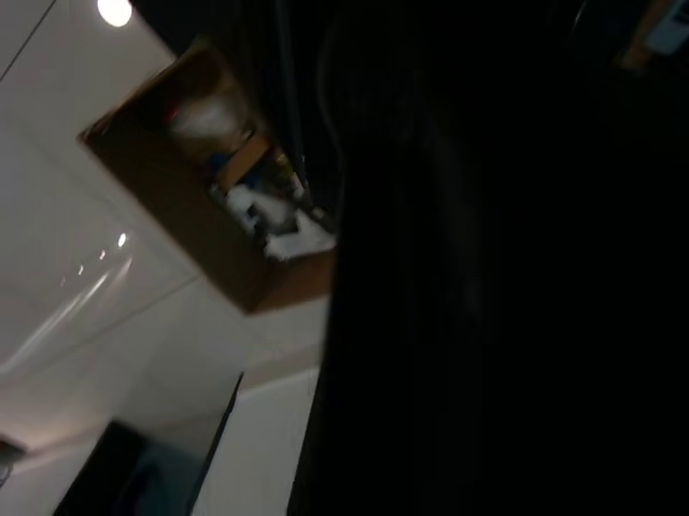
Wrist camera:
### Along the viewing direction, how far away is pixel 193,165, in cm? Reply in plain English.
Maybe 80.1 cm.

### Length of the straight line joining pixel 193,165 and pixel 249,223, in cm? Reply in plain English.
About 15.6 cm, straight-line.

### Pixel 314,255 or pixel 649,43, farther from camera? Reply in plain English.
Pixel 314,255 is further away.

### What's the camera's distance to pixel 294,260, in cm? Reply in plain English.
Close to 90.8 cm.

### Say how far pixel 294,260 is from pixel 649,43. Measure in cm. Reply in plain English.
About 70.2 cm apart.

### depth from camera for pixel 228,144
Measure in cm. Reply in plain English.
Estimated at 76.3 cm.

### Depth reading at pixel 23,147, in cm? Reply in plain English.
About 86.2 cm from the camera.

